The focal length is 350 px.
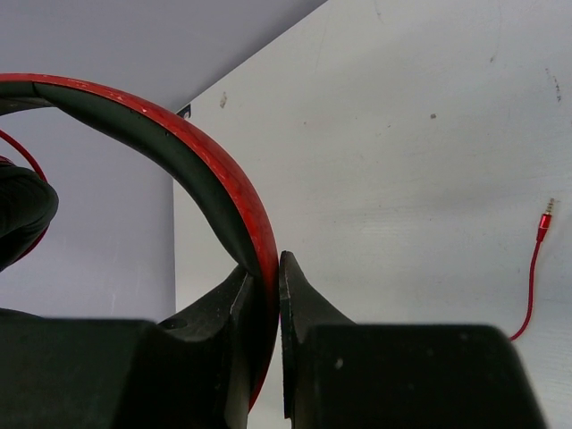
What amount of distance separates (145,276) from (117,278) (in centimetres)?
6.7

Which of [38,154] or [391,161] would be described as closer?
[391,161]

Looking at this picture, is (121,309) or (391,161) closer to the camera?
(391,161)

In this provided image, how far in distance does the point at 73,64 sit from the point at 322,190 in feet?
1.81

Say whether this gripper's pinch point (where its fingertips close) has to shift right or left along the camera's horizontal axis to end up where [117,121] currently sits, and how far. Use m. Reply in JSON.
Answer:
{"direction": "left", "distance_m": 0.048}

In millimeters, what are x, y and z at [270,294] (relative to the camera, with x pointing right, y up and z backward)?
(-5, -25, -118)

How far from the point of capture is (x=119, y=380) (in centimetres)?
3.3

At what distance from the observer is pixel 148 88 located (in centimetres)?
77.5

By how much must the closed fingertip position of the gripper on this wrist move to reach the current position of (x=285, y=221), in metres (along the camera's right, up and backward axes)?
(0.005, 0.014, -0.425)

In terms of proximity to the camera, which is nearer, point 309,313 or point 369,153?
point 309,313

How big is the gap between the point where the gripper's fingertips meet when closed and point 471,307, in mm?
289

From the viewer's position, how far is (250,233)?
0.11 m

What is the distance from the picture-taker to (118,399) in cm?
3.2

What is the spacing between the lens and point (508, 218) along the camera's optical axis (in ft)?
1.07

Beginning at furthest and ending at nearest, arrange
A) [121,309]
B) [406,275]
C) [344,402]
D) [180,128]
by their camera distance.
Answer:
[121,309]
[406,275]
[180,128]
[344,402]

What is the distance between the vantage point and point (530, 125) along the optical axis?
1.032ft

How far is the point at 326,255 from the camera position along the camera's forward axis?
50.5cm

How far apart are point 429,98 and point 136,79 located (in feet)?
2.02

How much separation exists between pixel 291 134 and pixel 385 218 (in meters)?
0.22

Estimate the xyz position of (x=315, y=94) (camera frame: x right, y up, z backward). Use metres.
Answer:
(0.045, 0.189, -0.526)

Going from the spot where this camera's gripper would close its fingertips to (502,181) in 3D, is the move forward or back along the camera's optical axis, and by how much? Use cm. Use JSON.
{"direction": "forward", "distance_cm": 18.2}

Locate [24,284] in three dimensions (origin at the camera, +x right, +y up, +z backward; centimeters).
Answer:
(-54.9, -13.6, -72.5)

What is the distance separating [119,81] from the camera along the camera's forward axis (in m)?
0.74

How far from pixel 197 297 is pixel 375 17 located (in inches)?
25.89

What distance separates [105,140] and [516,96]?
0.85 m

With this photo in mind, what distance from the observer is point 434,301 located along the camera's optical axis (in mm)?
381

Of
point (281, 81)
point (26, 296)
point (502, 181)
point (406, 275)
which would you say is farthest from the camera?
point (26, 296)
